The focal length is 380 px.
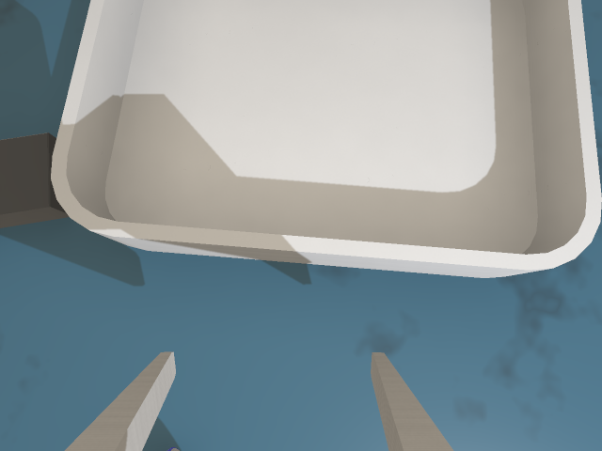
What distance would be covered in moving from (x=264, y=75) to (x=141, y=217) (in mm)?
92

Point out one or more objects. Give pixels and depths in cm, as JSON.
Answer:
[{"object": "tray", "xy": [336, 132], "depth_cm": 18.3}]

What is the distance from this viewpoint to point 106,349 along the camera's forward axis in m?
0.162

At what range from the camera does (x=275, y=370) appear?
16.1 cm

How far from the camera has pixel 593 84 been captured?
0.193 metres

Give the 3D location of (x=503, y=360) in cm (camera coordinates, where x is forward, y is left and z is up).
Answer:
(16.3, -8.8, -5.8)

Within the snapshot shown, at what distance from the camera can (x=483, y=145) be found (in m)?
0.182

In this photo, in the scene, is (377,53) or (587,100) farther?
(377,53)

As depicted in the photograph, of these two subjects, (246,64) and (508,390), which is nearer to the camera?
(508,390)

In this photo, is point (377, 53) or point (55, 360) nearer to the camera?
point (55, 360)

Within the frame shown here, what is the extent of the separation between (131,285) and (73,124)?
2.79 inches

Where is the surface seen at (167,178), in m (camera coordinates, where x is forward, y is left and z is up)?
(0.177, 0.062, 0.022)

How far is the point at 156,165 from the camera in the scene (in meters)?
0.178

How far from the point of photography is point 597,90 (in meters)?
0.193

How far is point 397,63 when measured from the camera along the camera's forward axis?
0.192m

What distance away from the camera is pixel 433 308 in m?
0.167

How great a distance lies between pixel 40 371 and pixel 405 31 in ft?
0.771

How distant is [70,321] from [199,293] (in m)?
0.057
